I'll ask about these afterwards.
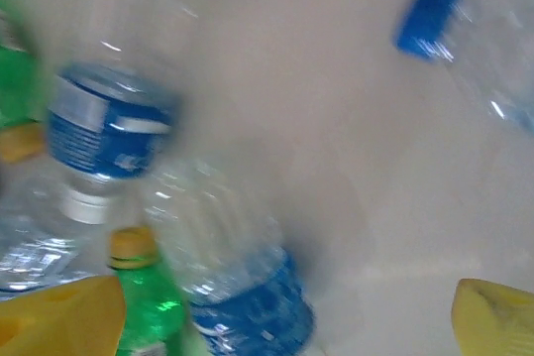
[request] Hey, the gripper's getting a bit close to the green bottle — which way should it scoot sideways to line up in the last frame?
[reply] left
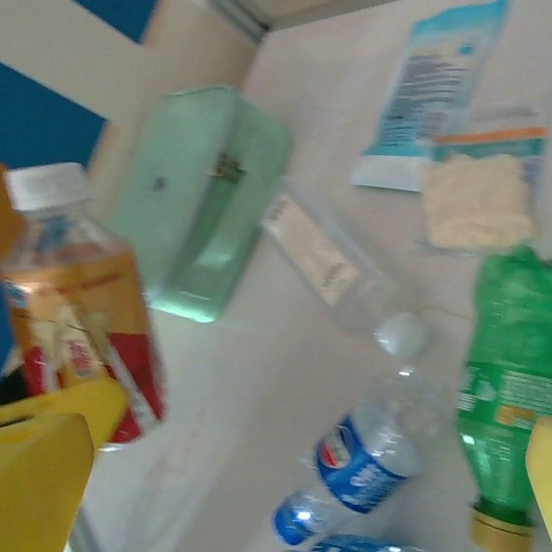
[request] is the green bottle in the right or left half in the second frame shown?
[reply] right
